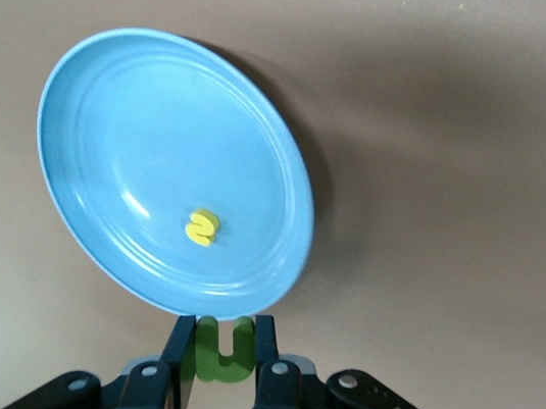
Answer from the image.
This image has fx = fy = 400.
Prompt: Tell me the width of the blue plate near column 156, row 133 in the real world. Give it in centimetres. Roughly is fine.
Response: 19

